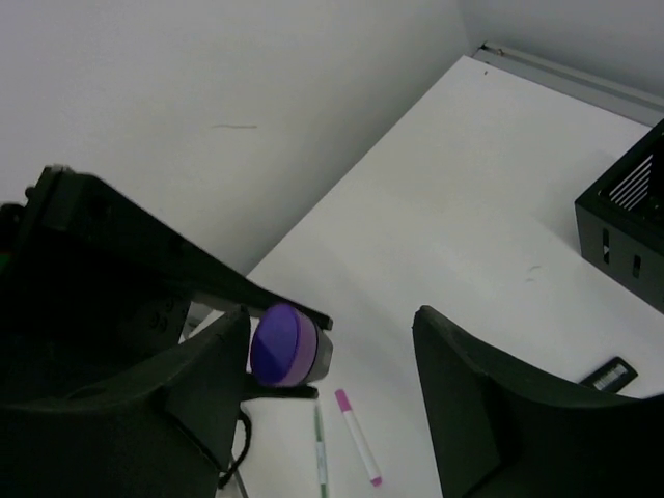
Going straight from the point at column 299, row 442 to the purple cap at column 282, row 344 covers 47 centimeters.
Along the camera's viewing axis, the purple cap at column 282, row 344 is 13 centimeters out.
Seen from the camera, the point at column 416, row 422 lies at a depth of 48 centimeters.
